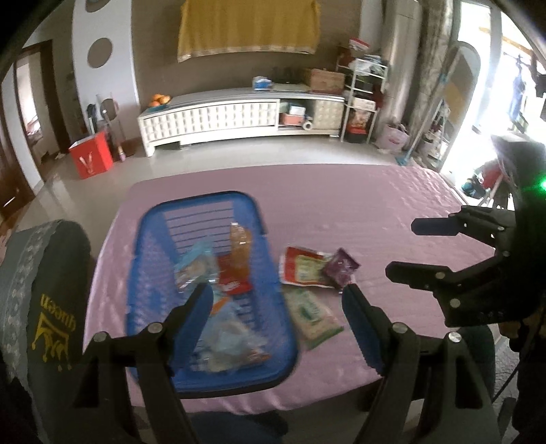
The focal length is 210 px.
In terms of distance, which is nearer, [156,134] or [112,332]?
[112,332]

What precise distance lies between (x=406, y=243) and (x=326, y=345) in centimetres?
30.7

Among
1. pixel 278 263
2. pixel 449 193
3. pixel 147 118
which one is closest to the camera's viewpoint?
pixel 278 263

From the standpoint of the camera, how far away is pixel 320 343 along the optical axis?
27.8cm

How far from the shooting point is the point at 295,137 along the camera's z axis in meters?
1.623

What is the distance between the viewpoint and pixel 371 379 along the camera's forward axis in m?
0.235

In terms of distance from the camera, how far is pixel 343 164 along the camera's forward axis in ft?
1.994

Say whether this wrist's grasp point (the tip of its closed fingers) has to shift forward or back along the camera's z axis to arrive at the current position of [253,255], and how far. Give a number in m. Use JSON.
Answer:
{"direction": "forward", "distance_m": 0.146}

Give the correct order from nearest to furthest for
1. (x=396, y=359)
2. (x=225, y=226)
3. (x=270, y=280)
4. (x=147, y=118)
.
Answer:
(x=396, y=359), (x=270, y=280), (x=225, y=226), (x=147, y=118)

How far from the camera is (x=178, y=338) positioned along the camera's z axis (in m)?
0.067

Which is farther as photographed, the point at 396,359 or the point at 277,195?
the point at 277,195

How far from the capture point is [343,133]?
63.32 inches

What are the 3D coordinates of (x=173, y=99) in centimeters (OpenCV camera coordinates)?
(-82.3, -103.9, 129.3)

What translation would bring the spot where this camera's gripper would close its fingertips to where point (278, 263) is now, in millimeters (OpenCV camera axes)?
(6, 27, 240)

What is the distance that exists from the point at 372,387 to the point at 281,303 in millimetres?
221

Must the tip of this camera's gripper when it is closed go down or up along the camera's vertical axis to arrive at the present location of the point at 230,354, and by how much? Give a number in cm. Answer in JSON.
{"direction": "down", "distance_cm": 12.5}

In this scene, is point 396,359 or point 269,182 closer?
point 396,359

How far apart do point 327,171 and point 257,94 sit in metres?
1.111

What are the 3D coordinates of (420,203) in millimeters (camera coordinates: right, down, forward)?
(436, -77, 517)

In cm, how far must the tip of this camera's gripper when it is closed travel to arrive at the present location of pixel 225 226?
20.3

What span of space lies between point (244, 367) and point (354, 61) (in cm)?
184.3

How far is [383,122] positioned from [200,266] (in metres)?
1.912

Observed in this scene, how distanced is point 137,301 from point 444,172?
7.207 feet

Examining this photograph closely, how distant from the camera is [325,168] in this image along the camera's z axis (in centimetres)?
58.6

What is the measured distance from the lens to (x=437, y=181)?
0.608m

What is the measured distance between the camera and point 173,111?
1.207 meters

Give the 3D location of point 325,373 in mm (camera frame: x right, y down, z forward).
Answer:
(73, 210, 246)
